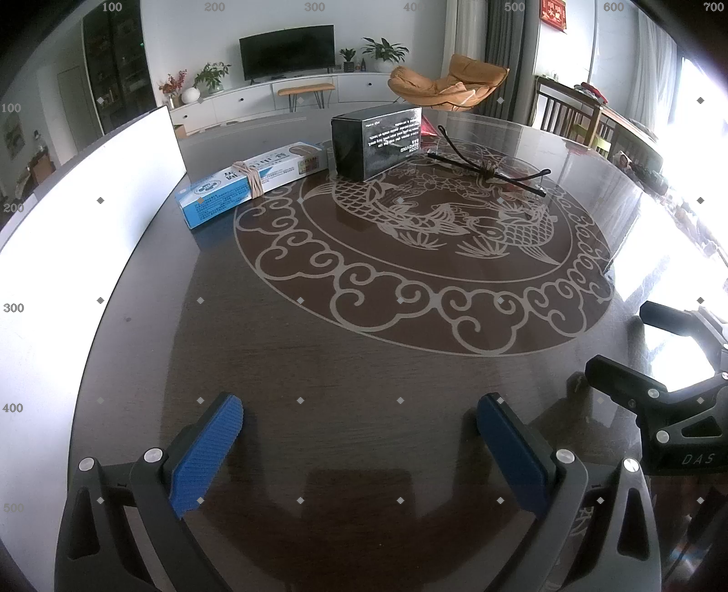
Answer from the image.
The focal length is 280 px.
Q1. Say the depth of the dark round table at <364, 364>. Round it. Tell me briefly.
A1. Close to 14 cm.

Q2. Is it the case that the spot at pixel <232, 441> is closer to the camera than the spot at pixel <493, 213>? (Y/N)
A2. Y.

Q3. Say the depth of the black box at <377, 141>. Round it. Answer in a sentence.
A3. The depth is 22 cm.

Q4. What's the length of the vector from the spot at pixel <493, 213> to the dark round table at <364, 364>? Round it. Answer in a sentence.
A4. It comes to 18 cm.

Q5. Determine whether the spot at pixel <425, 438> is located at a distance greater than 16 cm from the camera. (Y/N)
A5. N.

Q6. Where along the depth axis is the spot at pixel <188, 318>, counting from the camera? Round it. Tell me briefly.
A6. Maybe 15 cm.

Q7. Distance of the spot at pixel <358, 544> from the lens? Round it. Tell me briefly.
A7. Roughly 9 cm from the viewpoint.

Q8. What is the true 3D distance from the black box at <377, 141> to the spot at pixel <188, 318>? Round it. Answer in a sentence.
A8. I'd say 21 cm.

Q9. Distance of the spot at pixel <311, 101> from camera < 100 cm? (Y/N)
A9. N.

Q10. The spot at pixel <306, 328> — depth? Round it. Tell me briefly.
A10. 15 cm from the camera.

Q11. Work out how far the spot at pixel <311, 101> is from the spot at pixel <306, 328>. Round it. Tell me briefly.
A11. 283 cm or so.

